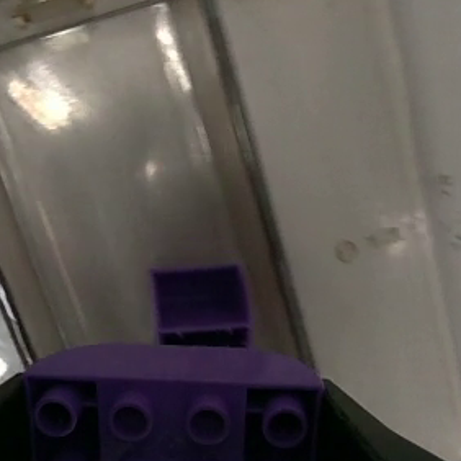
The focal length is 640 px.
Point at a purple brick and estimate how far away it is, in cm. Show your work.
Pixel: (196, 427)
Endpoints: (32, 417), (315, 432)
Size in pixels = sqrt((315 - 32)^2 + (432 - 417)^2) = 283 px
Physical size: about 5.8 cm
Depth = focal length * physical size / size in pixels = 640 * 5.8 / 283 = 13.1 cm
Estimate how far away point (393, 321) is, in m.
0.261
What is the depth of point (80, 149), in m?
0.228
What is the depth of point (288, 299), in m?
0.247
